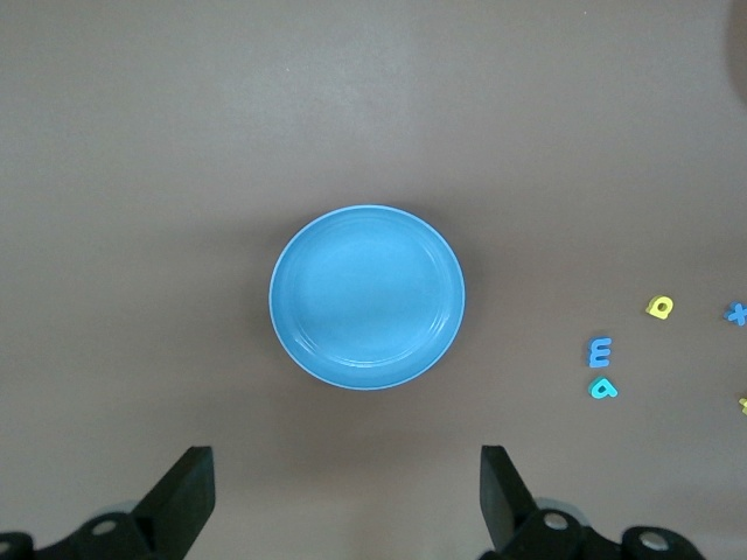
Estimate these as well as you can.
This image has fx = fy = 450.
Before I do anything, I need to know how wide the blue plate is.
7.7 in wide.
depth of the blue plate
I'd estimate 18.6 in.
